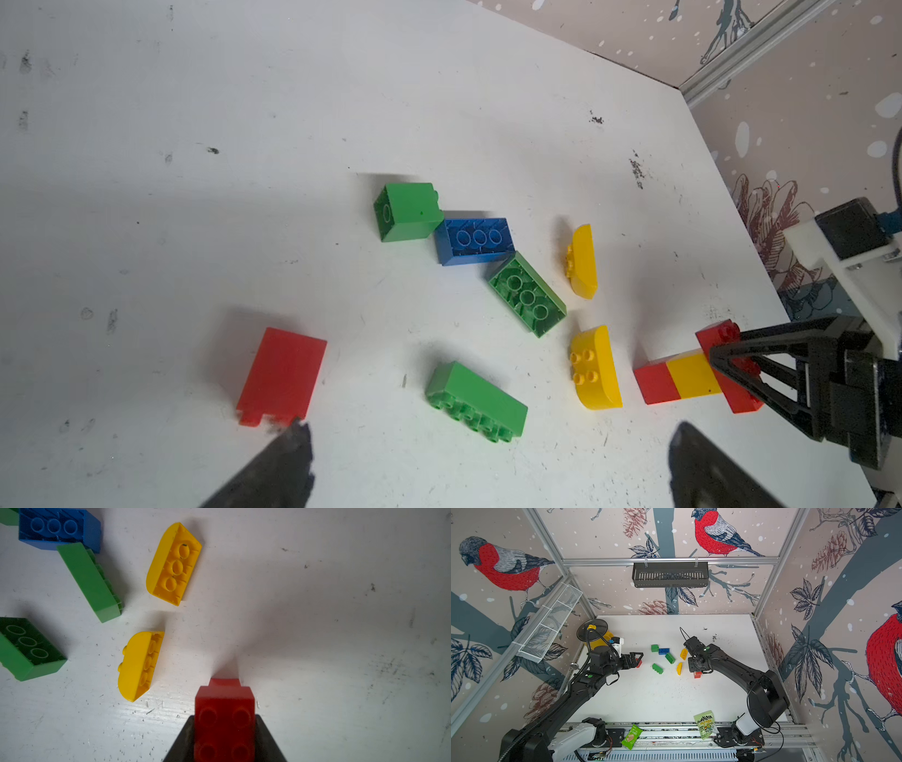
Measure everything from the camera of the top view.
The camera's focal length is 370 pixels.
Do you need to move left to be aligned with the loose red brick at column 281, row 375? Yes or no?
yes

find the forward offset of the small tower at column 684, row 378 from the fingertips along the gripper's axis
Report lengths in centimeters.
17.9 cm

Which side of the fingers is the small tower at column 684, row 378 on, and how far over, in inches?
7.0 in right

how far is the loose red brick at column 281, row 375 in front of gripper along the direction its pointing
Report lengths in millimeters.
75 mm

